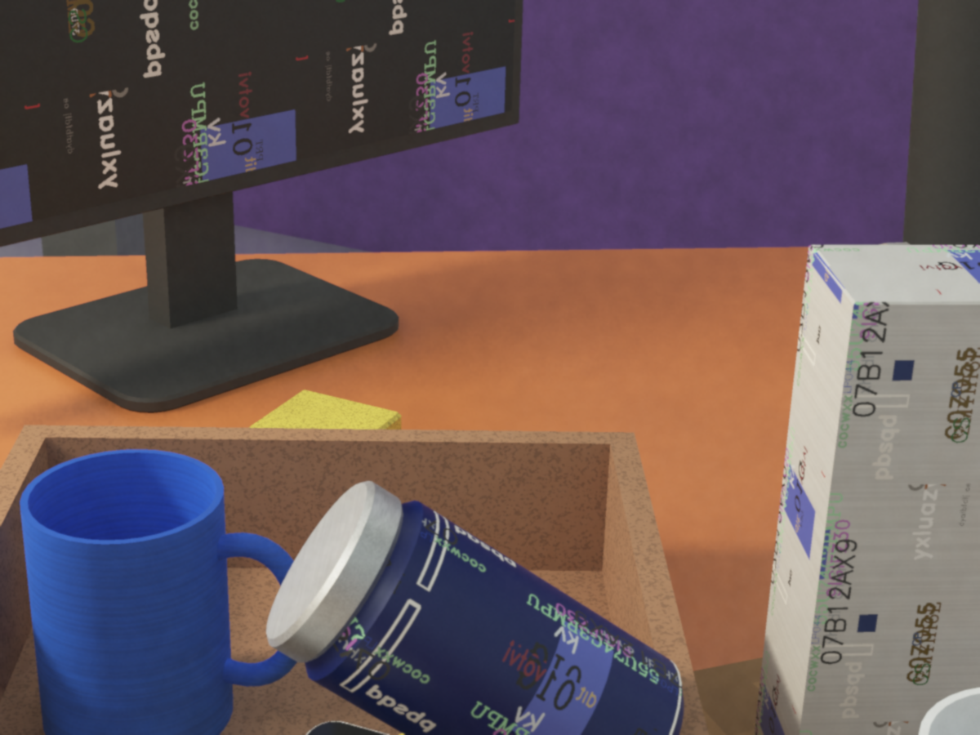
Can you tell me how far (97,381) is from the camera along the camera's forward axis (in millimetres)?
999

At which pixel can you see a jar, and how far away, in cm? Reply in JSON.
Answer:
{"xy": [458, 633], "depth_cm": 53.6}

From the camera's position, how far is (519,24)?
120.9cm

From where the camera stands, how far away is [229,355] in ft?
3.410

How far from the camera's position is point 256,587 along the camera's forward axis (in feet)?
2.609

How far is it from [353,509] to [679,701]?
5.25 inches

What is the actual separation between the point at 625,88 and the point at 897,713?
105.25 inches

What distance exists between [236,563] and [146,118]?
1.077 ft

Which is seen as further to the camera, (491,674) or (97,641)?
(97,641)

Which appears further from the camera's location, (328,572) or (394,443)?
(394,443)

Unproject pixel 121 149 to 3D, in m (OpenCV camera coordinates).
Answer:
(-0.227, -0.135, 0.995)

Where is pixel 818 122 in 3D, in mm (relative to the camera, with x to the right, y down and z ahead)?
(623, -463, 3059)

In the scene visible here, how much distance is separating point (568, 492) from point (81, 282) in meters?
0.522

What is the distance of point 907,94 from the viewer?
2.966 meters

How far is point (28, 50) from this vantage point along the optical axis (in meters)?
0.930

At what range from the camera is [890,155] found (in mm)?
3020

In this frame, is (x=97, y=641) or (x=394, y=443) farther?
(x=394, y=443)

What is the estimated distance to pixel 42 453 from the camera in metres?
0.773
